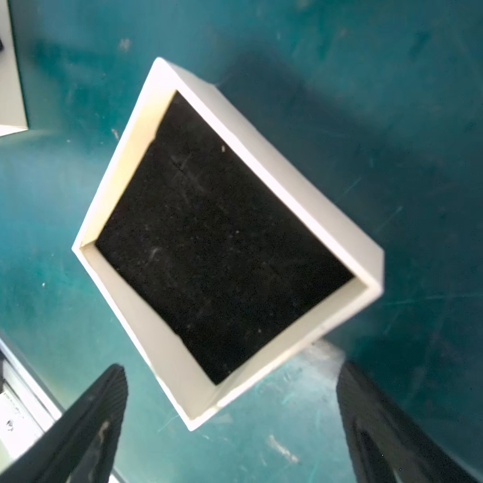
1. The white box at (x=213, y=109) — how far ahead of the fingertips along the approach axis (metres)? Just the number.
0.032
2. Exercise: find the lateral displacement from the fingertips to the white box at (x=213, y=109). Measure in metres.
left: 0.004
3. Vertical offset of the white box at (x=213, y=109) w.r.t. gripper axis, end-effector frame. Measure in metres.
up: 0.082
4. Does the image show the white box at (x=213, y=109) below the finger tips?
no
